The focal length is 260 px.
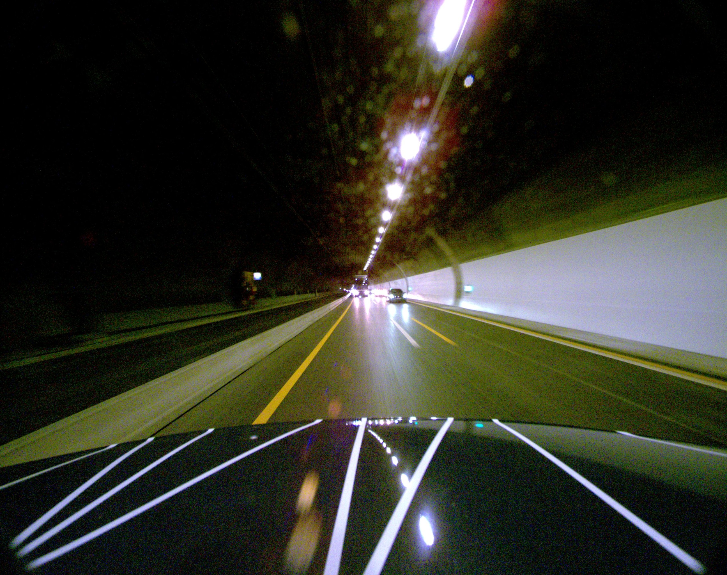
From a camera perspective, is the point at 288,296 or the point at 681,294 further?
the point at 288,296

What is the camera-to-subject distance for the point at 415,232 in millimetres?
20855

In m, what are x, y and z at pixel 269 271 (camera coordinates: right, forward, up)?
(-9.73, 25.96, 1.92)

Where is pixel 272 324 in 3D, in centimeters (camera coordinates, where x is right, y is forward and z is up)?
(-457, 1261, -169)

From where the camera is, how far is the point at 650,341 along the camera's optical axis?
6248 millimetres

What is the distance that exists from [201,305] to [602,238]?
18551mm

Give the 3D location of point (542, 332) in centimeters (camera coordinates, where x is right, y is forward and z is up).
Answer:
(581, 838, -139)

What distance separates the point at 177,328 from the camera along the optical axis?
467 inches

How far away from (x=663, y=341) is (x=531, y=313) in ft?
14.6

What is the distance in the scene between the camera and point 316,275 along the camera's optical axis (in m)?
51.6

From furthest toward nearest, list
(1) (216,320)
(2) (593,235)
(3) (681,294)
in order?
(1) (216,320)
(2) (593,235)
(3) (681,294)

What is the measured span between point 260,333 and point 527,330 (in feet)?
32.1

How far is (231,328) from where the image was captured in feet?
39.1

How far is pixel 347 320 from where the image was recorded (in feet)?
43.3

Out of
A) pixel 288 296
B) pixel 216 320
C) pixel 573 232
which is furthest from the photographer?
pixel 288 296

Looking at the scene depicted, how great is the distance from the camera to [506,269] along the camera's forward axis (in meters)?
12.2

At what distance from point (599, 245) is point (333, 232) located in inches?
964

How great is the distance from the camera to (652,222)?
19.2ft

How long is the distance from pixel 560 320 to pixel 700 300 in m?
3.68

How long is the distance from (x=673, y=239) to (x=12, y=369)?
15308mm

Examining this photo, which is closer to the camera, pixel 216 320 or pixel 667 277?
pixel 667 277

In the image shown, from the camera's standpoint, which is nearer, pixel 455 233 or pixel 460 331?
pixel 460 331

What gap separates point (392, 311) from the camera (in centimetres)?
1764
